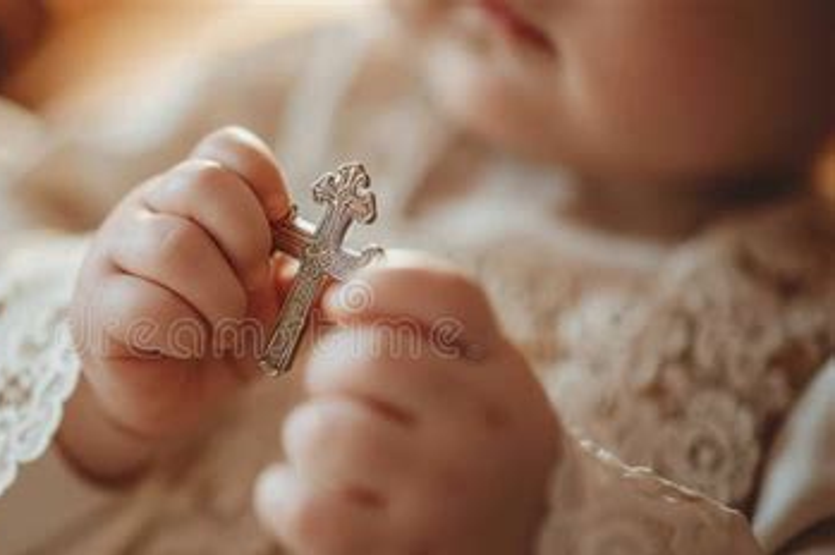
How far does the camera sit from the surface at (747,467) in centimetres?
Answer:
approx. 35.7 centimetres
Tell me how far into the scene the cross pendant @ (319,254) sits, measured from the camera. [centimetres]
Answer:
approx. 29.6 centimetres
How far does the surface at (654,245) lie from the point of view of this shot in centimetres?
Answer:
approx. 40.9 centimetres
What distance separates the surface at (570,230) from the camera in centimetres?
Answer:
approx. 41.2 centimetres
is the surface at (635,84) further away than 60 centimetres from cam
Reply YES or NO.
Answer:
NO
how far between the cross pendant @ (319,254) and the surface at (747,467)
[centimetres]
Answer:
approx. 11.0 centimetres
